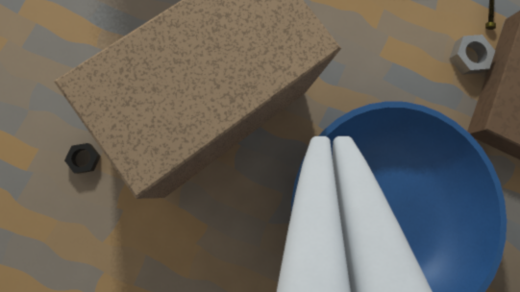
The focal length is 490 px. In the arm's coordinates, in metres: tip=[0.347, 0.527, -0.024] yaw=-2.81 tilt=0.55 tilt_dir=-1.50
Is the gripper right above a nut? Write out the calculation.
Nut: pixel (74, 153)
Going straight down, the gripper lands at: (302, 167)
Error right in the picture ≈ -0.105 m
Error up in the picture ≈ 0.006 m
Picture right, in the arm's axes = (cos(yaw), sin(yaw)) = (cos(-2.81), sin(-2.81)) = (-0.946, -0.326)
Picture up, in the arm's axes = (-sin(yaw), cos(yaw)) = (0.326, -0.946)
Move = error right × picture right + error up × picture up = -0.105 × (-0.946, -0.326) + 0.006 × (0.326, -0.946) = (0.101, 0.029) m
Target = tip + move = (0.347, 0.527) + (0.101, 0.029) = (0.448, 0.556) m
Length of the move = √(0.101² + 0.029²) = 0.105 m
Lined up (within 0.02 m)? 0.105 ≥ 0.02, so no
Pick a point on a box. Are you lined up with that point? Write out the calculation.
Box: pixel (200, 76)
Going straight down, the gripper lands at: (302, 167)
Error right in the picture ≈ -0.045 m
Error up in the picture ≈ 0.027 m
Picture right, in the arm's axes = (cos(yaw), sin(yaw)) = (cos(-2.81), sin(-2.81)) = (-0.946, -0.326)
Picture up, in the arm's axes = (-sin(yaw), cos(yaw)) = (0.326, -0.946)
Move = error right × picture right + error up × picture up = -0.045 × (-0.946, -0.326) + 0.027 × (0.326, -0.946) = (0.051, -0.011) m
Target = tip + move = (0.347, 0.527) + (0.051, -0.011) = (0.398, 0.516) m
Length of the move = √(0.051² + (-0.011)²) = 0.052 m
Lined up (within 0.02 m)? 0.052 ≥ 0.02, so no
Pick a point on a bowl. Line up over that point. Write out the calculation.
Bowl: pixel (433, 192)
Going straight down, the gripper lands at: (302, 167)
Error right in the picture ≈ 0.070 m
Error up in the picture ≈ -0.010 m
Picture right, in the arm's axes = (cos(yaw), sin(yaw)) = (cos(-2.81), sin(-2.81)) = (-0.946, -0.326)
Picture up, in the arm's axes = (-sin(yaw), cos(yaw)) = (0.326, -0.946)
Move = error right × picture right + error up × picture up = 0.070 × (-0.946, -0.326) + (-0.010) × (0.326, -0.946) = (-0.069, -0.013) m
Target = tip + move = (0.347, 0.527) + (-0.069, -0.013) = (0.278, 0.514) m
Length of the move = √((-0.069)² + (-0.013)²) = 0.070 m
Lined up to begin with (within 0.02 m)? 0.070 ≥ 0.02, so no
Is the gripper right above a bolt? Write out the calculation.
Bolt: pixel (490, 22)
Going straight down, the gripper lands at: (302, 167)
Error right in the picture ≈ 0.111 m
Error up in the picture ≈ 0.083 m
Picture right, in the arm's axes = (cos(yaw), sin(yaw)) = (cos(-2.81), sin(-2.81)) = (-0.946, -0.326)
Picture up, in the arm's axes = (-sin(yaw), cos(yaw)) = (0.326, -0.946)
Move = error right × picture right + error up × picture up = 0.111 × (-0.946, -0.326) + 0.083 × (0.326, -0.946) = (-0.078, -0.115) m
Target = tip + move = (0.347, 0.527) + (-0.078, -0.115) = (0.269, 0.412) m
Length of the move = √((-0.078)² + (-0.115)²) = 0.139 m
Lined up (within 0.02 m)? 0.139 ≥ 0.02, so no
